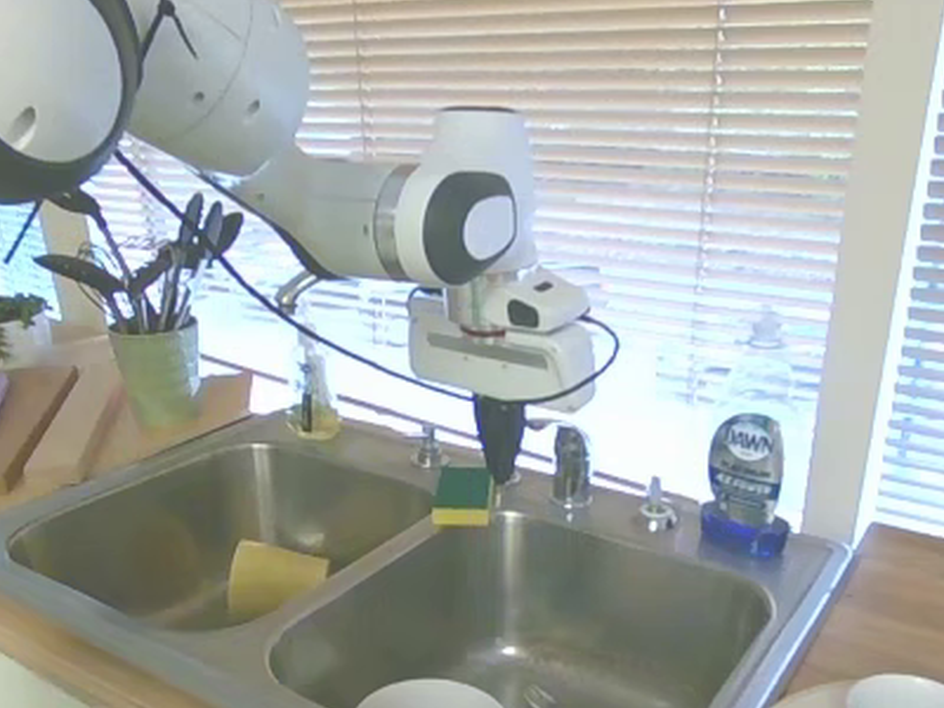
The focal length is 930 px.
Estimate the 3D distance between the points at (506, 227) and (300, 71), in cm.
24.1
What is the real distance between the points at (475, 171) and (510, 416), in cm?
23.9
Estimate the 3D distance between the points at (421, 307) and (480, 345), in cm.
7.5
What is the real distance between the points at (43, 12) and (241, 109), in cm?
16.6
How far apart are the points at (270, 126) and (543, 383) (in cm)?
36.1
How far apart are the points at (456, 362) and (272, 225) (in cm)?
22.2
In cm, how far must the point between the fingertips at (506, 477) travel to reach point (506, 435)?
5.8
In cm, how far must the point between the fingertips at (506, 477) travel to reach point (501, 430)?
6.0
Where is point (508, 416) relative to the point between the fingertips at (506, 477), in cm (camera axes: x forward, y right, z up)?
-5.4, 0.0, 5.7
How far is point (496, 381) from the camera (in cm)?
85.5
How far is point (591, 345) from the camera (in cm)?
81.0
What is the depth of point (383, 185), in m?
0.706
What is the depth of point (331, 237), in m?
0.735
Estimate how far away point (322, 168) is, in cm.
73.6
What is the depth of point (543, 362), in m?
0.812
